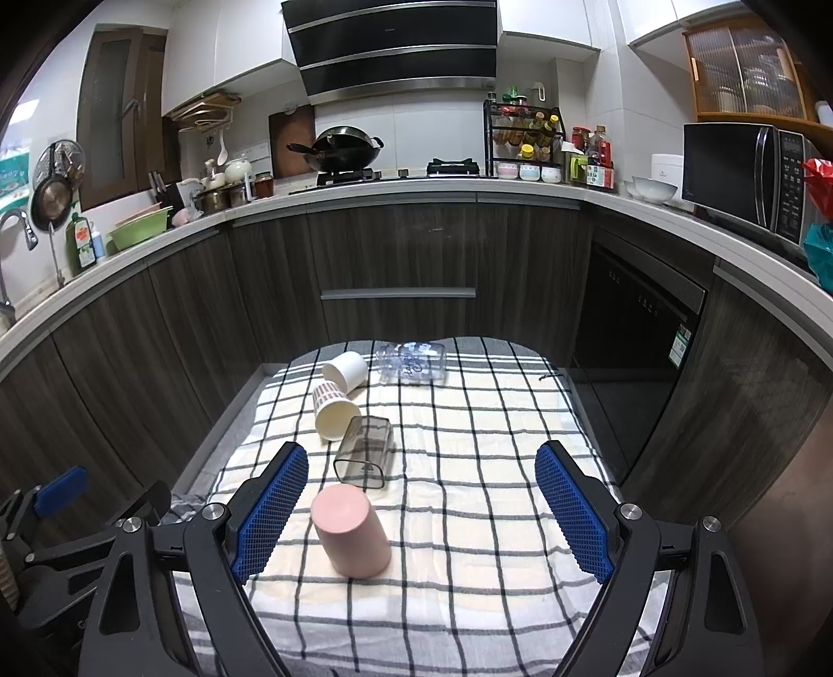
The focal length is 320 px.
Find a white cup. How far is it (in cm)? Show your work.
Location: (345, 370)
Edge pixels: (335, 358), (357, 385)
Size in pixels = √((357 - 335)² + (385 - 358)²) = 35 px
Real size ≈ 6.4 cm
Distance = focal length · real size / size in pixels = 320 · 6.4 / 35 = 58.5 cm
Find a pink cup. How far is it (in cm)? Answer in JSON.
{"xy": [357, 546], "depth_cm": 26.5}
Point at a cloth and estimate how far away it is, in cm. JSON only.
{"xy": [481, 588], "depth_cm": 28.3}
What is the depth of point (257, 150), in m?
1.35
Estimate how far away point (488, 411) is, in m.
0.54
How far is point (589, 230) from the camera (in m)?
0.95
